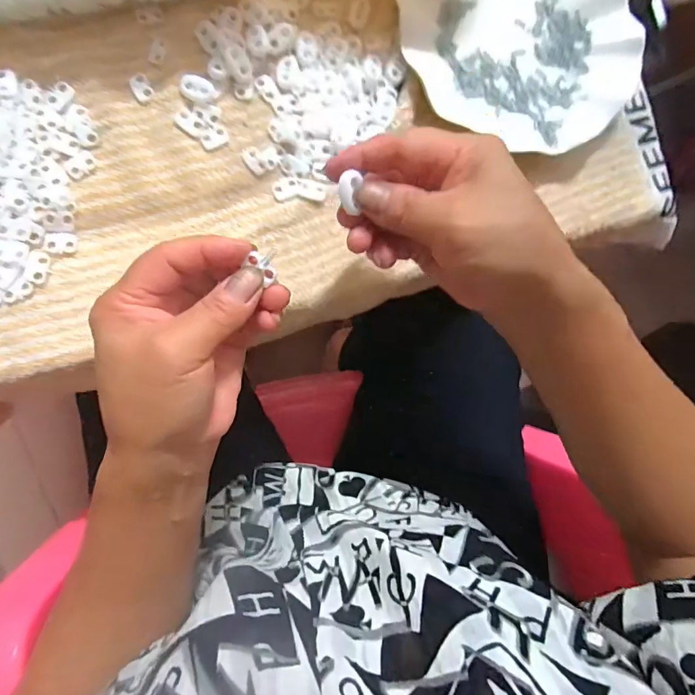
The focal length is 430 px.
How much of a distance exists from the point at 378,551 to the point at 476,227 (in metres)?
0.167

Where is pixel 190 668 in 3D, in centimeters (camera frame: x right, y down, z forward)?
(-6.5, 13.1, 18.6)

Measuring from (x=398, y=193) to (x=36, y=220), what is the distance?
228 mm

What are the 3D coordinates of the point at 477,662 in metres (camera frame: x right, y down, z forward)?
(0.050, 0.121, 0.178)

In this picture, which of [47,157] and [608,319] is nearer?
[608,319]

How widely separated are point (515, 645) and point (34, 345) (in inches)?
12.05

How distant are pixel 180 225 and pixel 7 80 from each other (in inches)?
5.47

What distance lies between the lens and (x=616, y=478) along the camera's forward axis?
271 millimetres

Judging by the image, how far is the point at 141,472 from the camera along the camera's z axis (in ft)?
0.663

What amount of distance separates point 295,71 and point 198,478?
270mm

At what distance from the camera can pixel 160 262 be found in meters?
0.199

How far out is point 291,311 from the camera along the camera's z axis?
304 millimetres

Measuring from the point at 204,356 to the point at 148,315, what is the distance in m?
0.035

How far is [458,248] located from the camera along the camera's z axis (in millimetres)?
193

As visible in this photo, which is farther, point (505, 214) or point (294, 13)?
point (294, 13)

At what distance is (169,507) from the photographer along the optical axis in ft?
0.752

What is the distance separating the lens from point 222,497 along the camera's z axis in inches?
13.37

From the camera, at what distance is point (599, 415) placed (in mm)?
257

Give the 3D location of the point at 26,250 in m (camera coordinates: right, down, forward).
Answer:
(-0.199, -0.061, 0.259)

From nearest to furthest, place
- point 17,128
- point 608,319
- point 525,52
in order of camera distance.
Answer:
point 608,319 < point 17,128 < point 525,52

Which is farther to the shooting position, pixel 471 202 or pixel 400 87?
pixel 400 87

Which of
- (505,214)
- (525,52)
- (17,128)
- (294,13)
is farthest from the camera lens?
(525,52)

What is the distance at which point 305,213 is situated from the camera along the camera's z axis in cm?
29.7
